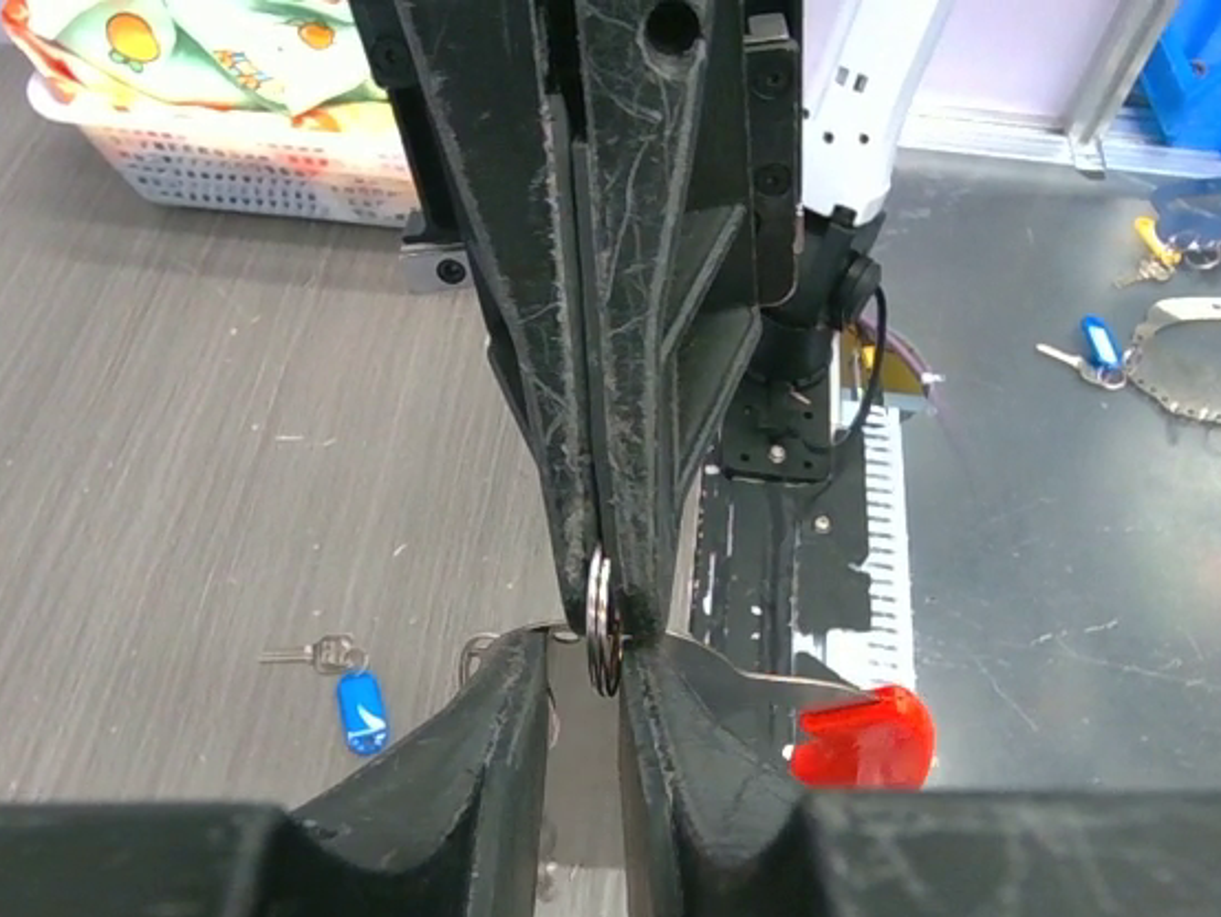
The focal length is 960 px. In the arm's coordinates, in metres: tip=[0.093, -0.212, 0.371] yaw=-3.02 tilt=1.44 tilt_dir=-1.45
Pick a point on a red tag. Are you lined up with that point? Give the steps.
Red tag: pixel (876, 732)
Where the gripper would land if it went straight down: (576, 648)
Gap right in the image ~ 0.052 m
Gap up in the image ~ -0.006 m
Image right, in the arm's axes = (cos(yaw), sin(yaw)) = (cos(-3.02), sin(-3.02)) = (-0.993, -0.121)
Image up, in the arm's axes = (-sin(yaw), cos(yaw)) = (0.121, -0.993)
Move = gap right * image right + gap up * image up = 0.052 * (-0.993, -0.121) + (-0.006) * (0.121, -0.993) = (-0.052, 0.000) m
Target = tip + move = (0.093, -0.212) + (-0.052, 0.000) = (0.041, -0.212) m
Length of the move = sqrt((-0.052)**2 + 0.000**2) = 0.052 m
Lined up (within 0.02 m)? 0.052 >= 0.02, so no
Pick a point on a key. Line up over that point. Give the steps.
Key: pixel (336, 660)
Where the gripper would land if it went straight down: (576, 648)
Gap right in the image ~ -0.135 m
Gap up in the image ~ 0.160 m
Image right, in the arm's axes = (cos(yaw), sin(yaw)) = (cos(-3.02), sin(-3.02)) = (-0.993, -0.121)
Image up, in the arm's axes = (-sin(yaw), cos(yaw)) = (0.121, -0.993)
Move = gap right * image right + gap up * image up = -0.135 * (-0.993, -0.121) + 0.160 * (0.121, -0.993) = (0.153, -0.143) m
Target = tip + move = (0.093, -0.212) + (0.153, -0.143) = (0.246, -0.355) m
Length of the move = sqrt(0.153**2 + (-0.143)**2) = 0.209 m
Lined up to begin with (within 0.02 m)? 0.209 >= 0.02, so no
